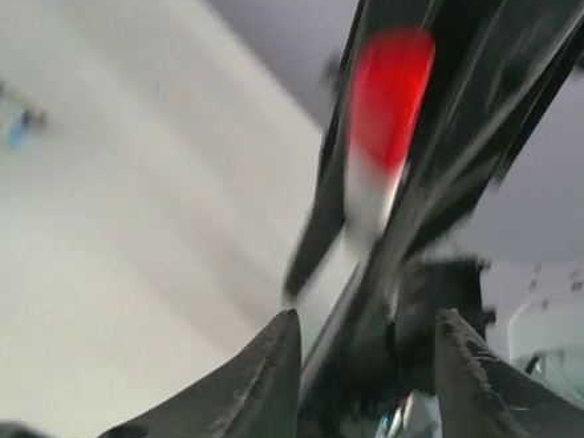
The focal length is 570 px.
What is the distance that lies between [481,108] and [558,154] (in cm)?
55.0

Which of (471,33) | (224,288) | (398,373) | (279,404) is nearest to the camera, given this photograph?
(279,404)

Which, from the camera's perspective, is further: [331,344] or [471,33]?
[331,344]

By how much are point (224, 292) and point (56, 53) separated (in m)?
0.227

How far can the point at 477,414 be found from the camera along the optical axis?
7.8 centimetres

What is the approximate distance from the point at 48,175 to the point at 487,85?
34.3 cm

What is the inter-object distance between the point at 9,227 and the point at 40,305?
54 millimetres

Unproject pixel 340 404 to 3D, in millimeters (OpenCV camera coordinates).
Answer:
(40, 151, 457)

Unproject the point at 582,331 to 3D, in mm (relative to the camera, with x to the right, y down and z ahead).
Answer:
(202, 78, 368)

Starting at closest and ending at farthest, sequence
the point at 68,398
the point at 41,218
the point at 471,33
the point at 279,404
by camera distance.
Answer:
the point at 279,404 < the point at 471,33 < the point at 68,398 < the point at 41,218

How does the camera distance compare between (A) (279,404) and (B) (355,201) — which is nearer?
(A) (279,404)

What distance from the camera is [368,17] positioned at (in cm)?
15.8

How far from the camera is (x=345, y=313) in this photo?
505mm

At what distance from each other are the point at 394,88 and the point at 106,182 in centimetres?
38.0

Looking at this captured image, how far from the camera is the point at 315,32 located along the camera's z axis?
2.222 feet

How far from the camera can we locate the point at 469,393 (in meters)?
0.085

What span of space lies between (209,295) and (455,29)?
322 millimetres

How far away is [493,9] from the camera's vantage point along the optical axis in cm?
16.0

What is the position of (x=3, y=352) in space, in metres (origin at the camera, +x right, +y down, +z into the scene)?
(-0.158, 0.075, 0.338)

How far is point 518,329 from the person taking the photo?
0.377 m

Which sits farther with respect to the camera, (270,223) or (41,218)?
(270,223)

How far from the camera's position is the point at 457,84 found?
154mm

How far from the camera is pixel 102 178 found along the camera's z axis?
0.443m
